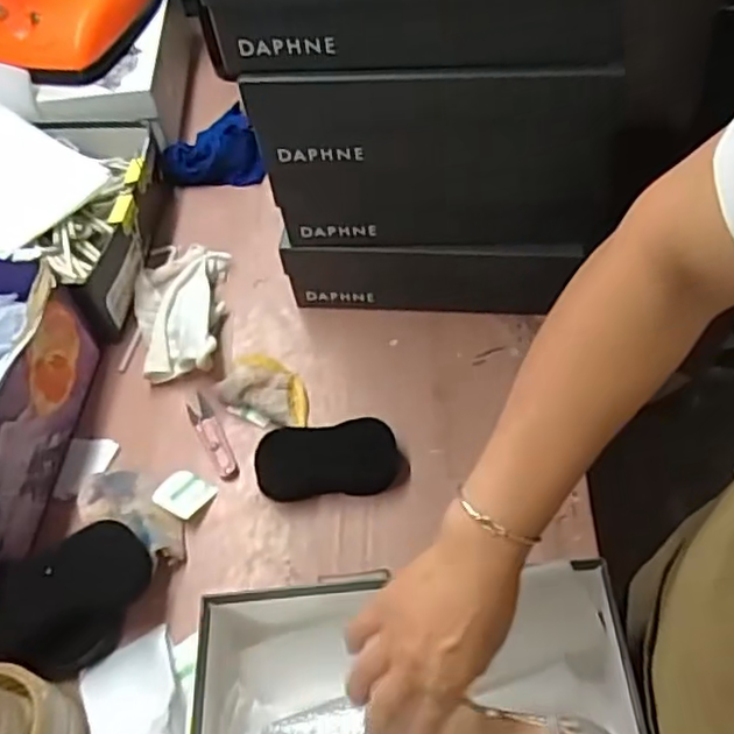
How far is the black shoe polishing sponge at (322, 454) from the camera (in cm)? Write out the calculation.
Edge pixels: (254, 471), (403, 452)
Physical span ≈ 13.9 cm
Span in the image = sqrt((403 - 254)^2 + (471 - 452)^2) = 150 px
Focal length ≈ 740 px
Distance = focal length * physical span / span in the image = 740 * 13.9 / 150 = 68.6 cm
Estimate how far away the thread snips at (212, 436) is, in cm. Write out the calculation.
Edge pixels: (191, 394), (234, 480)
Physical span ≈ 9.4 cm
Span in the image = sqrt((234 - 191)^2 + (480 - 394)^2) = 96 px
Distance = focal length * physical span / span in the image = 740 * 9.4 / 96 = 72.5 cm
